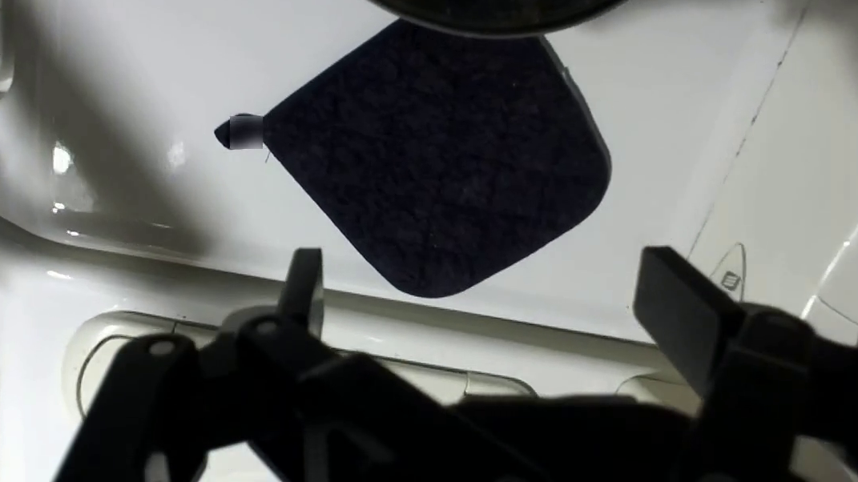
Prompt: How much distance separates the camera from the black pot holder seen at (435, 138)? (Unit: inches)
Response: 13.7 in

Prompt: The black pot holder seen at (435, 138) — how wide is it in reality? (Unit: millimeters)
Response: 161 mm

